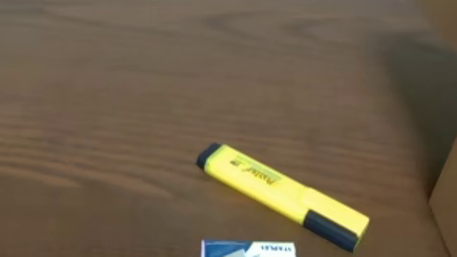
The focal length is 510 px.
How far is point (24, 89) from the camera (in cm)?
42.2
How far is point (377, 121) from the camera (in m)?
0.402
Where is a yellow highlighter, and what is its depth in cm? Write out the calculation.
Position in the image: (310, 209)
Opposite edges: (206, 150), (362, 236)
Size in the image = sqrt((362 - 206)^2 + (236 - 150)^2) = 178 px
True size: about 11.3 cm
Distance = focal length * true size / size in the image = 510 * 11.3 / 178 = 32.4 cm
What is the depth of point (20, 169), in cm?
34.5
